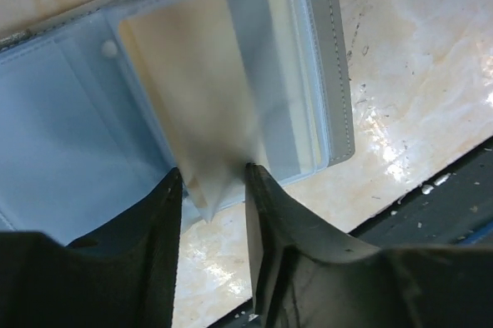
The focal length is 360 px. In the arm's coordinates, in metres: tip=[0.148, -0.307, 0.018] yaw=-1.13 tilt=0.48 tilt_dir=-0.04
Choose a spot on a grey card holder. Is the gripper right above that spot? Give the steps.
Grey card holder: pixel (47, 123)
Going straight down, the gripper lands at: (218, 174)
Offset right in the picture: about -0.061 m
Offset up in the picture: about 0.029 m
Picture right, in the arm's axes = (cos(yaw), sin(yaw)) = (cos(-1.13), sin(-1.13)) = (0.427, -0.904)
Picture up, in the arm's axes = (-sin(yaw), cos(yaw)) = (0.904, 0.427)
Move = offset right * picture right + offset up * picture up = -0.061 * (0.427, -0.904) + 0.029 * (0.904, 0.427) = (0.000, 0.068) m
New position = tip + move = (0.148, -0.307) + (0.000, 0.068) = (0.148, -0.239) m
Distance to move = sqrt(0.000^2 + 0.068^2) = 0.068 m
Lined up (within 0.02 m)? 0.068 >= 0.02, so no
